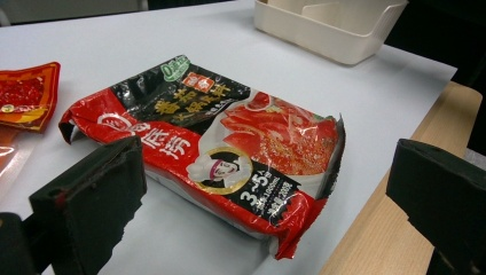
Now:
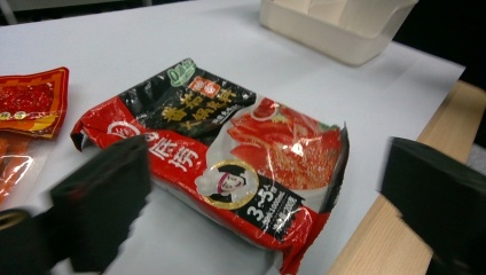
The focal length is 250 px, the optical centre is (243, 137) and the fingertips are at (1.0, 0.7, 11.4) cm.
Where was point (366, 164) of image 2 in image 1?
[362, 155]
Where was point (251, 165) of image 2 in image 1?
[245, 152]
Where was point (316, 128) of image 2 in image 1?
[312, 119]
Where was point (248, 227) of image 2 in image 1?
[241, 212]
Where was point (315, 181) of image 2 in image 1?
[311, 168]
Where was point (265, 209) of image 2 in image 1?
[259, 193]
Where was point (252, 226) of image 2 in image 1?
[246, 211]
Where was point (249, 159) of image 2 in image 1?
[242, 146]
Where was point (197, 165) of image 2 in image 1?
[189, 153]
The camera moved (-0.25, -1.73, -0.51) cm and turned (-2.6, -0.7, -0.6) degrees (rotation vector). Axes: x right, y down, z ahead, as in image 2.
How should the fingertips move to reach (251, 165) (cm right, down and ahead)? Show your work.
Match in image 1: (245, 152)
Lens distortion: small
Corrected for the turn = (245, 152) rotated by (2.6, 0.7, 0.6) degrees = (248, 141)
Parallax in y = 141 - 165 = -24 px
Pixels from centre = 141 - 137 = 4 px
Depth = (focal length × move down - pixels from centre × move ahead) / parallax = (250 × (-1.73) - 4 × (-0.51)) / (-24) = (-432.5 - (-2.04)) / (-24) = -430.46 / (-24) = 17.9 cm
Right of the camera = (x - centre x) × depth / focal length = (251 - 243) × 17.9 / 250 = 0.6 cm
Down from the camera = (y - centre y) × depth / focal length = (165 - 137) × 17.9 / 250 = 2.0 cm
From the fingertips = (right, down, depth) - fingertips = (0.6, 2.0, 17.9) - (1.0, 0.7, 11.4) = (-0.4, 1.3, 6.5) cm
Between the fingers? no
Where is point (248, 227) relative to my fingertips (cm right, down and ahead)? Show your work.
Match in image 1: (241, 212)
Lens distortion: small
Corrected for the turn = (241, 212) rotated by (2.6, 0.7, 0.6) degrees = (243, 200)
Parallax in y = 200 - 227 = -27 px
Pixels from centre = 200 - 137 = 63 px
Depth = (focal length × move down - pixels from centre × move ahead) / parallax = (250 × (-1.73) - 63 × (-0.51)) / (-27) = (-432.5 - (-32.13)) / (-27) = -400.37 / (-27) = 14.8 cm
Right of the camera = (x - centre x) × depth / focal length = (248 - 243) × 14.8 / 250 = 0.3 cm
Down from the camera = (y - centre y) × depth / focal length = (227 - 137) × 14.8 / 250 = 5.3 cm
From the fingertips = (right, down, depth) - fingertips = (0.3, 5.3, 14.8) - (1.0, 0.7, 11.4) = (-0.7, 4.6, 3.4) cm
Between the fingers? no
